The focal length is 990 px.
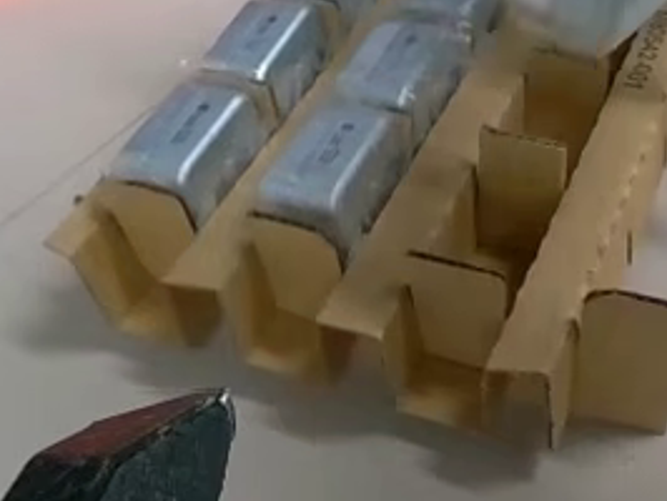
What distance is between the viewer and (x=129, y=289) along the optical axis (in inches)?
11.46

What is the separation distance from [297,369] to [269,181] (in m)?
0.051

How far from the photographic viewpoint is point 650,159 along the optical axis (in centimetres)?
27.9

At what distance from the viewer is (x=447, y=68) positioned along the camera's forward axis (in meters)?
0.294

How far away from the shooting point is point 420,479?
0.808 ft

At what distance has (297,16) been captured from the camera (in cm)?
31.5

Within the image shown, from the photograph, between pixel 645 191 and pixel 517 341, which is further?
pixel 645 191

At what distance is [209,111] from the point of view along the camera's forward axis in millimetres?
287

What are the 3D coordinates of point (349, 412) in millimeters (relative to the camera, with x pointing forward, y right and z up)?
(264, 5, -43)

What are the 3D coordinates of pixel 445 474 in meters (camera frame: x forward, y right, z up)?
(0.247, 0.028, -0.057)

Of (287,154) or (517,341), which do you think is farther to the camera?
(287,154)

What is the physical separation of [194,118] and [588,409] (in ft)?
0.439

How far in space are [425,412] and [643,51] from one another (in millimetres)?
137

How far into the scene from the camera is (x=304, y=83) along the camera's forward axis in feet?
1.018

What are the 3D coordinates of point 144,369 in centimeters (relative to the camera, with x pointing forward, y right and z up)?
(28.4, -5.2, -3.4)

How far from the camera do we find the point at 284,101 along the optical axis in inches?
11.88

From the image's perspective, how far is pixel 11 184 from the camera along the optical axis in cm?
34.7

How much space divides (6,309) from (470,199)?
5.52 inches

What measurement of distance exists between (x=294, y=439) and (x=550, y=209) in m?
0.095

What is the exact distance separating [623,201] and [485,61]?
0.073m
